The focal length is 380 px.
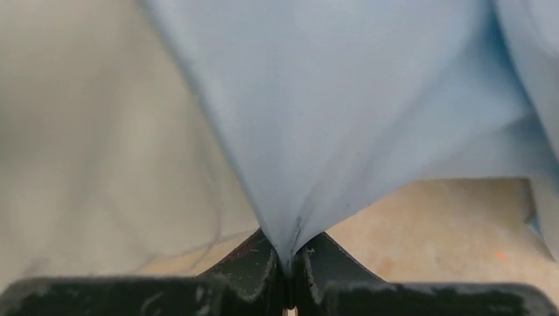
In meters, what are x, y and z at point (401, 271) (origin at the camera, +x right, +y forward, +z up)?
(0.117, 0.359, -0.110)

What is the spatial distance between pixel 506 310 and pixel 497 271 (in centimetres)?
41.8

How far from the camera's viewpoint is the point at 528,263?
38.8 cm

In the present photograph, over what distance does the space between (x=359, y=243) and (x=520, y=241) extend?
18.6 cm

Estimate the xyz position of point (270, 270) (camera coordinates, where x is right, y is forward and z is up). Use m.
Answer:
(-0.002, 0.081, -0.024)

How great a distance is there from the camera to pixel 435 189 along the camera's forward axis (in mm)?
386

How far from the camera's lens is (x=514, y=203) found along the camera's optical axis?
15.81 inches

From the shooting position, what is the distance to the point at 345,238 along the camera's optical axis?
357mm

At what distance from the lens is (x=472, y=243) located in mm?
380

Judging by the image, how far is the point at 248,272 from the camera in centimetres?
7.8

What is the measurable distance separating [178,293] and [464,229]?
16.02 inches

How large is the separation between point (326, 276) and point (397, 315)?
0.05m

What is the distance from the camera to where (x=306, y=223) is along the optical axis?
11.3cm

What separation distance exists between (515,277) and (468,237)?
0.220 feet

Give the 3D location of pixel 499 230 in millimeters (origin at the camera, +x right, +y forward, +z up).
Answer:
(236, 390, -78)

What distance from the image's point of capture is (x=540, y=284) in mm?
385

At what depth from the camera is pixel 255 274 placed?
77 mm
